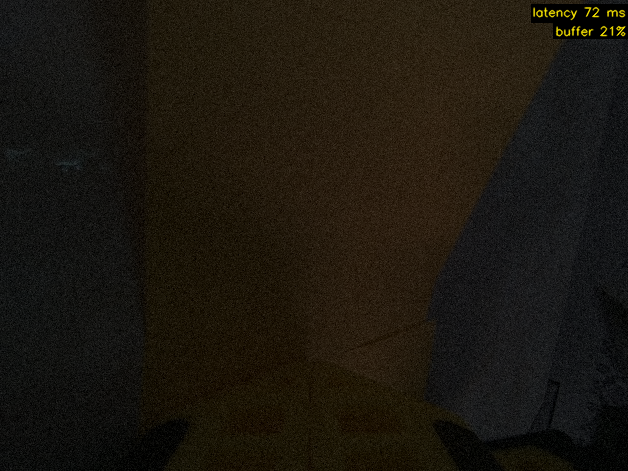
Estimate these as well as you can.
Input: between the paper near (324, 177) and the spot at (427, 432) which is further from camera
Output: paper near (324, 177)
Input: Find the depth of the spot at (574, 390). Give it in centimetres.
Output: 53.6
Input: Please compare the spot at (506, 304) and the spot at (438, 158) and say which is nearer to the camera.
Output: spot at (438, 158)
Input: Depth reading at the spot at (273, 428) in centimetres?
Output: 7.1
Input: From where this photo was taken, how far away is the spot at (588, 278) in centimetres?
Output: 49.5
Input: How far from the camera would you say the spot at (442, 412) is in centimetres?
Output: 6.6
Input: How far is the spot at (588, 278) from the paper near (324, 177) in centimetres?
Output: 54.7
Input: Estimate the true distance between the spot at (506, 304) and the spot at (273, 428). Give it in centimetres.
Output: 21.0
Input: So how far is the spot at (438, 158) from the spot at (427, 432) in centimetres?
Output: 9.2
